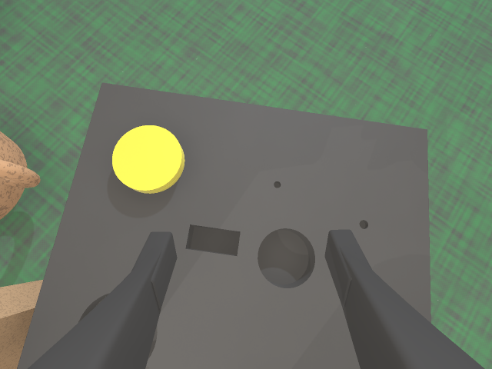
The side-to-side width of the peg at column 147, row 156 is 4cm.
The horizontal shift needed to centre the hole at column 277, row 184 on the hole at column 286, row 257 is 4cm.
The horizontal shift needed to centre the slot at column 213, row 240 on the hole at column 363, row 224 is 9cm.
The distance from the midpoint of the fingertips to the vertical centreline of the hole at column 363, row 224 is 7cm.
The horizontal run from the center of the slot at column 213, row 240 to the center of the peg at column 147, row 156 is 6cm.
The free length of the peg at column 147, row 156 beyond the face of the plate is 1cm.
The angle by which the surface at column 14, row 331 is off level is 90°.
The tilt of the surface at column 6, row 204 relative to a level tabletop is 79°.
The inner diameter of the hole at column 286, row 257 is 3cm.
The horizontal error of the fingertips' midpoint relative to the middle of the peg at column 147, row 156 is 8cm.
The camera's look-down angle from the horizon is 77°.
